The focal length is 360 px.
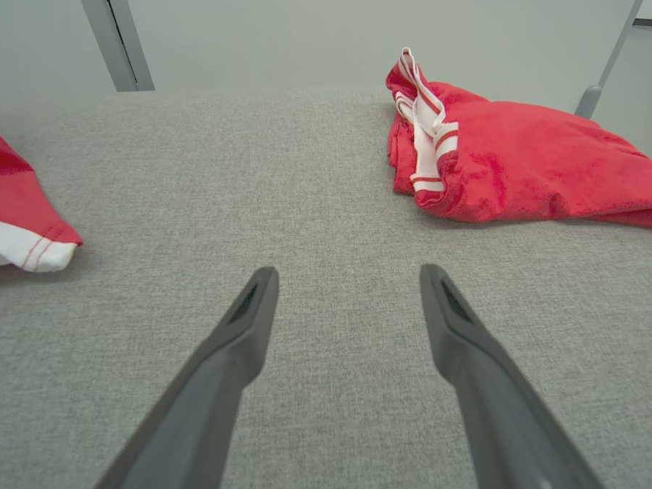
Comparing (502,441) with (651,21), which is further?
(651,21)

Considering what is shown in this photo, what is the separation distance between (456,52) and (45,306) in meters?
0.789

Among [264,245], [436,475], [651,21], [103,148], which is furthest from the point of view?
[651,21]

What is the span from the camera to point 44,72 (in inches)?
26.38

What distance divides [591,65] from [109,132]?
93.0 centimetres

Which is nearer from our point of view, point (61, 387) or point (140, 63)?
point (61, 387)

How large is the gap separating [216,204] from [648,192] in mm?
276

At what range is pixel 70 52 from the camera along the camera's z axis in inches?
25.72

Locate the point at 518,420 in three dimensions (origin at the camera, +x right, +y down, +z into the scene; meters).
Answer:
(0.034, 0.032, 0.061)

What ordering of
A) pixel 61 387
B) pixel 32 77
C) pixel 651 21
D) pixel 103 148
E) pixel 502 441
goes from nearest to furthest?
pixel 502 441 → pixel 61 387 → pixel 103 148 → pixel 32 77 → pixel 651 21

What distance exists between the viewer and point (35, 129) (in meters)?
0.308

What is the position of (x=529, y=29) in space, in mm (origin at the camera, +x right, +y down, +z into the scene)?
(408, -429, 691)

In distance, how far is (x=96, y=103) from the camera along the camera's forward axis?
35.8 centimetres

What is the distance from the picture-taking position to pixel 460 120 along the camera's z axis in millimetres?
278

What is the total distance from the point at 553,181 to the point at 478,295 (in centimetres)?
10.8

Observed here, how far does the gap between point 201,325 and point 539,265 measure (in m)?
0.186

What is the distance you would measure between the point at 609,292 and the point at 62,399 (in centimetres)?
27.2

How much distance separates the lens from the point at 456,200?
0.668ft

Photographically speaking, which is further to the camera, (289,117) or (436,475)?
(289,117)

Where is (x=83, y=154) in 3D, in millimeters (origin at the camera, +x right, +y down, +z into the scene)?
(-184, -68, 272)

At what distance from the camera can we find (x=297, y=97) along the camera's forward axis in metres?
0.364

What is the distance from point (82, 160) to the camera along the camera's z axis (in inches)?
10.46

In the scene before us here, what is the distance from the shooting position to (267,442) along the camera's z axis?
13.8cm
